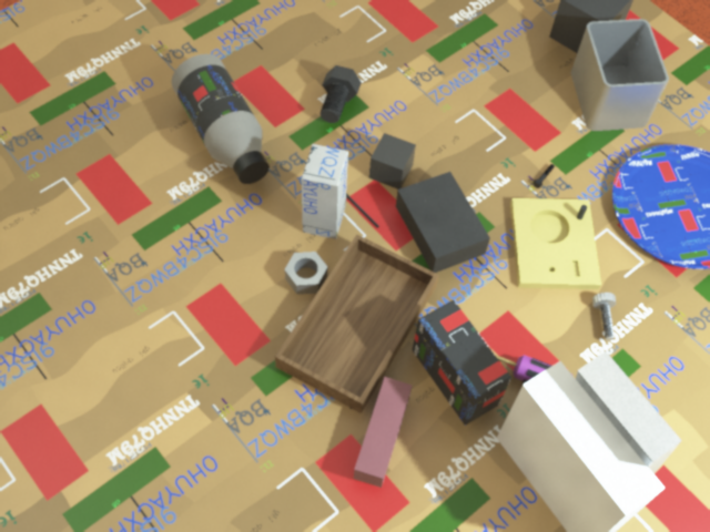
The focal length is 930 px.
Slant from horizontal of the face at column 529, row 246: 0°
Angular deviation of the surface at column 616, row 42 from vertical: 0°
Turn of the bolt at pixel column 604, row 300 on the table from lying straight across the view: 90°
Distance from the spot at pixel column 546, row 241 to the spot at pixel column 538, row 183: 59 mm
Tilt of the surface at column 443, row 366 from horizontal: 90°
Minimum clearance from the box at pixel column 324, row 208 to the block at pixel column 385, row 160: 39 mm
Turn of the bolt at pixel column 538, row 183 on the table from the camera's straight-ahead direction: 34°
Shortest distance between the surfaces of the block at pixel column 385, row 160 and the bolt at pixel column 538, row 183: 113 mm
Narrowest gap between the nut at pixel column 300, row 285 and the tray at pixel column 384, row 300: 5 mm
